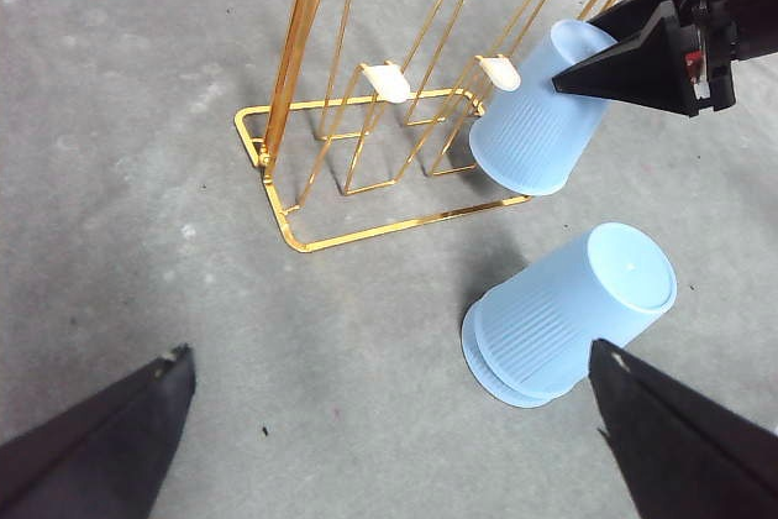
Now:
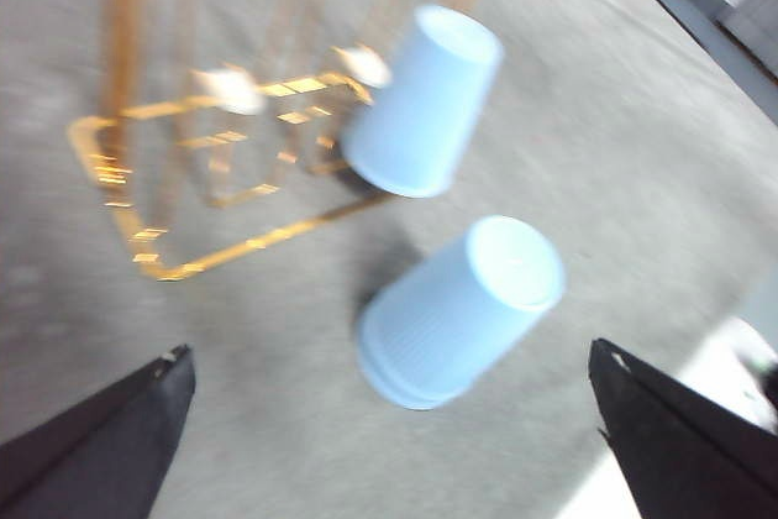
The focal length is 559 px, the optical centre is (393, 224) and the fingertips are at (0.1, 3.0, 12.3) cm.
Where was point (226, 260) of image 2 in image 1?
[353, 241]
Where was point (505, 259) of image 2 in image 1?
[621, 262]
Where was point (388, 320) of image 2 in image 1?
[495, 315]
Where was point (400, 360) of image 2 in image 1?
[504, 355]
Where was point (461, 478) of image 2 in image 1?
[552, 478]
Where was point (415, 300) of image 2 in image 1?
[526, 296]
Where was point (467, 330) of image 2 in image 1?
[577, 327]
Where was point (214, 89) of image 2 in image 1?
[373, 80]
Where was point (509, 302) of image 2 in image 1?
[625, 301]
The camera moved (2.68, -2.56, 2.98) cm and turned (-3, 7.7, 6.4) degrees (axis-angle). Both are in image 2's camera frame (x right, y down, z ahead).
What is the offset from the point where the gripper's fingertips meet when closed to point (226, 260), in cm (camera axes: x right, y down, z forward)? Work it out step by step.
Same point in image 1: (353, 241)
Lens distortion: small
Corrected for the turn = (353, 241) rotated by (3, -7.7, -6.4) degrees = (277, 220)
Shift in x = 277 - 226 = 51 px
Pixels from centre = 277 - 393 = -116 px
Depth = (focal length · move right - pixels from centre · move ahead) / shift = (559 · 2.68 - (-116) · 2.98) / 51 = (1498.12 - (-345.68)) / 51 = 1843.8 / 51 = 36.2 cm
Right of the camera = (x - centre x) · depth / focal length = (226 - 393) · 36.2 / 559 = -10.8 cm
Down from the camera = (y - centre y) · depth / focal length = (260 - 224) · 36.2 / 559 = 2.3 cm
Offset = (right, down, depth) - fingertips = (-10.8, 2.3, 36.2) - (0.1, 3.0, 12.3) = (-10.9, -0.7, 23.9) cm
Between the fingers? no
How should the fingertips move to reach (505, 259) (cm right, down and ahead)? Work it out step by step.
Same point in image 1: (621, 262)
Lens distortion: small
Corrected for the turn = (621, 262) rotated by (3, -7.7, -6.4) degrees = (538, 211)
Shift in y = 211 - 259 = -48 px
Pixels from centre = 211 - 224 = -13 px
Depth = (focal length · move down - pixels from centre · move ahead) / shift = (559 · (-2.56) - (-13) · 2.98) / (-48) = (-1431.04 - (-38.74)) / (-48) = -1392.3 / (-48) = 29.0 cm
Right of the camera = (x - centre x) · depth / focal length = (505 - 393) · 29.0 / 559 = 5.8 cm
Down from the camera = (y - centre y) · depth / focal length = (259 - 224) · 29.0 / 559 = 1.8 cm
Offset = (right, down, depth) - fingertips = (5.8, 1.8, 29.0) - (0.1, 3.0, 12.3) = (5.7, -1.2, 16.7) cm
Between the fingers? no
